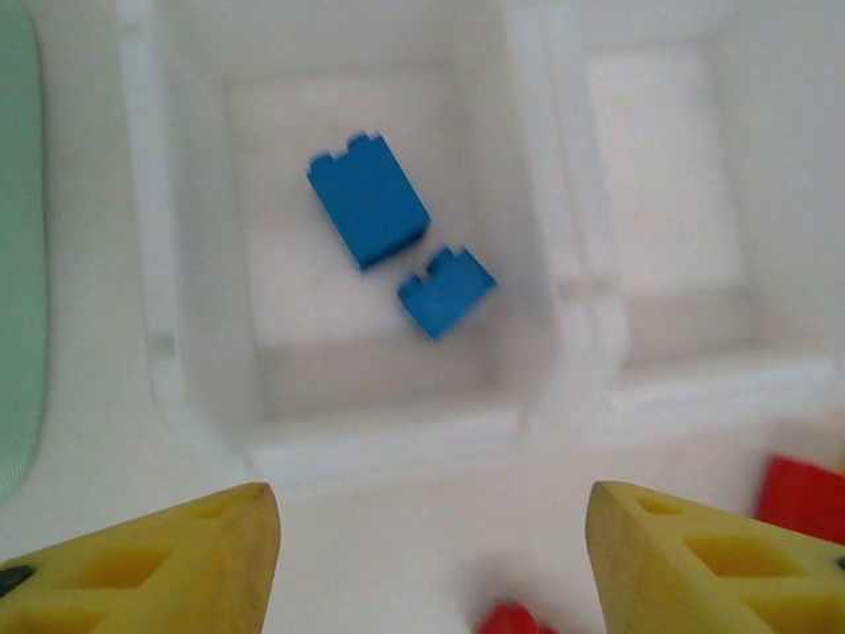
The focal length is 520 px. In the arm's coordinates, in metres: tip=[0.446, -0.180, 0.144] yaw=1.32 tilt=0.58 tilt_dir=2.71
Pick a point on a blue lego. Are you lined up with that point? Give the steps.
Blue lego: pixel (379, 217)
Spot straight below the gripper: (403, 449)
Error right in the picture ~ -0.007 m
Error up in the picture ~ 0.081 m
Picture right, in the arm's axes = (cos(yaw), sin(yaw)) = (cos(1.32), sin(1.32)) = (0.248, 0.969)
Picture up, in the arm's axes = (-sin(yaw), cos(yaw)) = (-0.969, 0.248)
Move = error right * picture right + error up * picture up = -0.007 * (0.248, 0.969) + 0.081 * (-0.969, 0.248) = (-0.080, 0.013) m
Goal = tip + move = (0.446, -0.180) + (-0.080, 0.013) = (0.366, -0.167) m
Length of the move = sqrt((-0.080)**2 + 0.013**2) = 0.081 m
Lined up (within 0.02 m)? 0.081 >= 0.02, so no
